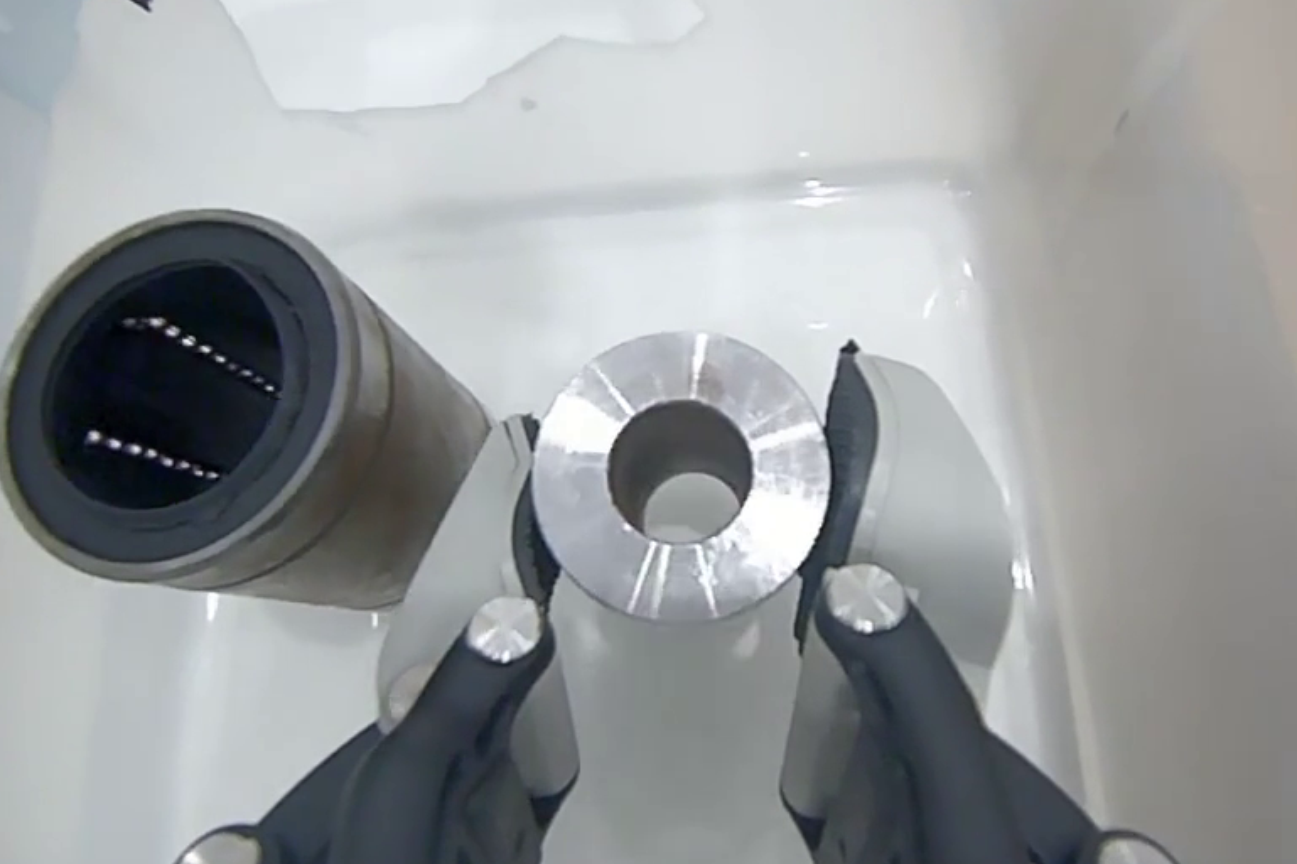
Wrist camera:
Input: What gripper opening do I need for the short silver bushing at (x=742, y=409)? Roughly is fine.
Output: 39 mm.
Input: How far from the camera would you say the dark-cored linear bearing at (x=184, y=409) is? Roughly is fine.
Output: 131 mm.
Input: The dark-cored linear bearing at (x=184, y=409) is how far from the short silver bushing at (x=742, y=409)? Roughly is fine.
Output: 92 mm.
Input: How far does the short silver bushing at (x=742, y=409) lie from the point of view of this shot? Roughly is fine.
Output: 110 mm.
